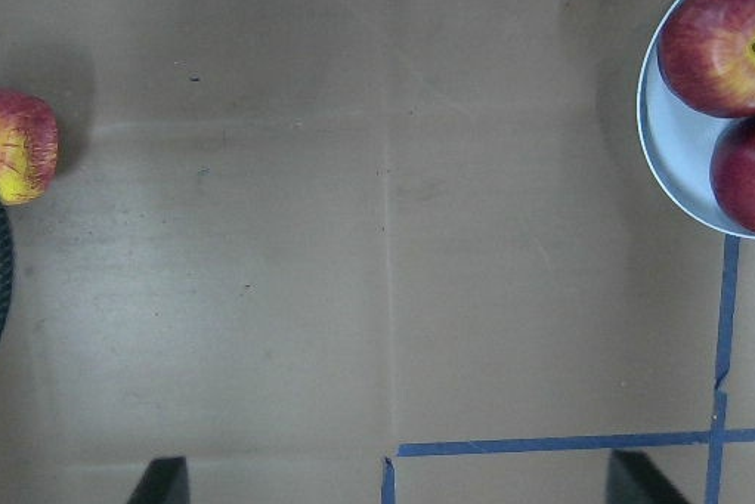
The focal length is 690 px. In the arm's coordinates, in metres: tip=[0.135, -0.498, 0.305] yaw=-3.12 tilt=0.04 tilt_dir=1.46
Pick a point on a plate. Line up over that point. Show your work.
Plate: at (680, 135)
Going straight down, the gripper lands at: (366, 247)
Gap right in the image ≈ 0.201 m
Gap up in the image ≈ 0.069 m
Image right, in the arm's axes = (cos(yaw), sin(yaw)) = (cos(-3.12), sin(-3.12)) = (-1.000, -0.022)
Image up, in the arm's axes = (-sin(yaw), cos(yaw)) = (0.022, -1.000)
Move = gap right * image right + gap up * image up = 0.201 * (-1.000, -0.022) + 0.069 * (0.022, -1.000) = (-0.199, -0.073) m
New position = tip + move = (0.135, -0.498) + (-0.199, -0.073) = (-0.064, -0.571) m
Length of the move = sqrt((-0.199)^2 + (-0.073)^2) = 0.212 m
Lined up before the move (within 0.02 m)? 0.212 >= 0.02, so no
